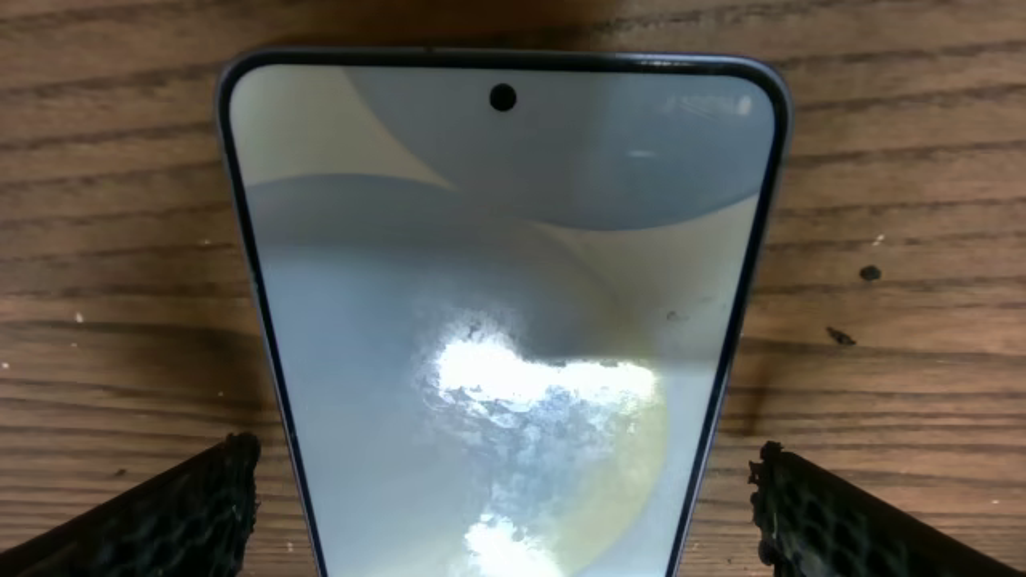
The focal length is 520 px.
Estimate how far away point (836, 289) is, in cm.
8.8
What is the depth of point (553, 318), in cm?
8.1
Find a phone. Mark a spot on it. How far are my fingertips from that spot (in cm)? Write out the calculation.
Where the fingertips would meet: pixel (509, 473), depth ~ 9.5 cm
Phone: pixel (504, 201), depth ~ 7.3 cm
Ahead = object depth - fingertip depth = 7.3 - 9.5 = -2.2 cm
Right of the fingertips ~ -0.1 cm
Down from the fingertips ~ -4.6 cm
Straight-line distance = sqrt(ahead**2 + right**2 + down**2) = sqrt((-2.2)**2 + (-0.1)**2 + (-4.6)**2) = 5.1 cm
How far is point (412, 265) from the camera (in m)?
0.077
